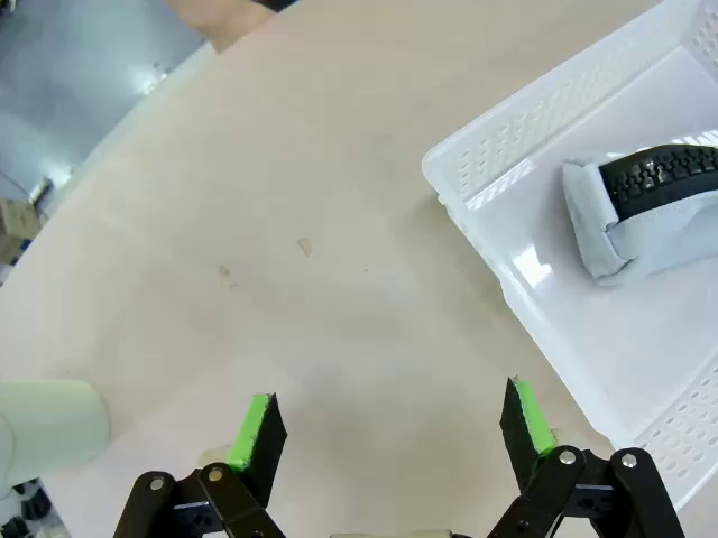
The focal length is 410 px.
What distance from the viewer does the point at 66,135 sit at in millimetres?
1374

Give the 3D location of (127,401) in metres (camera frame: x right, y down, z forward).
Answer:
(-0.182, 0.100, 0.274)

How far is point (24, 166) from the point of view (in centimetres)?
122.5

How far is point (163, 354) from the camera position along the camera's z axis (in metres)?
0.272

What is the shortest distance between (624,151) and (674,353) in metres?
0.140

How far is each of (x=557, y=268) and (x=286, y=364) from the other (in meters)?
0.180

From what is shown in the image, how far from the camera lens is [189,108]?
301 mm

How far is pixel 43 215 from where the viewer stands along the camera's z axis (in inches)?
54.28

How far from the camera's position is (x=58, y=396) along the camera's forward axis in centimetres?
23.1

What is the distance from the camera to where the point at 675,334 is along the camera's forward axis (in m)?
0.206

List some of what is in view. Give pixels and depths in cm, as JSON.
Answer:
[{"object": "pale green cup", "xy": [51, 420], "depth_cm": 21.1}]

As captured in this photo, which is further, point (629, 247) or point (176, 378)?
point (176, 378)

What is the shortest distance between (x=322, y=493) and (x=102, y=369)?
203 mm

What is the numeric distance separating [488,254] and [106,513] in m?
0.370

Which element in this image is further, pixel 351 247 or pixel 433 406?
pixel 351 247

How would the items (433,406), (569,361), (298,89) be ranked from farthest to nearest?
1. (298,89)
2. (433,406)
3. (569,361)

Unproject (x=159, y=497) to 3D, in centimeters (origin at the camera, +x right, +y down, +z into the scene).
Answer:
(-4.8, 5.3, 7.9)

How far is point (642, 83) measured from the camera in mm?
229
